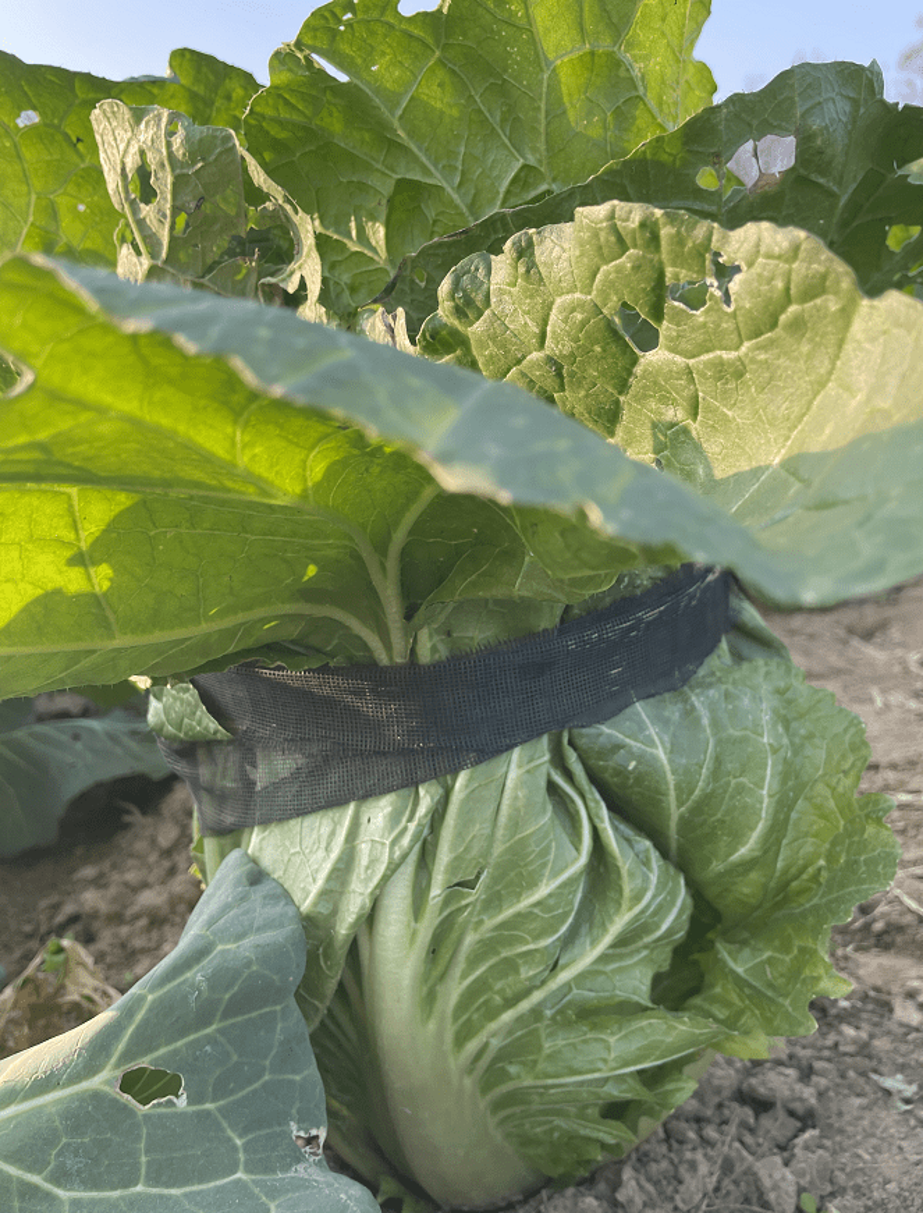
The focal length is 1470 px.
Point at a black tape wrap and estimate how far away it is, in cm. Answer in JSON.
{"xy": [436, 706], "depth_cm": 48.2}
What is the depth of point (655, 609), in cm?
51.2
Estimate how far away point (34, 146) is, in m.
0.544
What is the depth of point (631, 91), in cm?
50.4
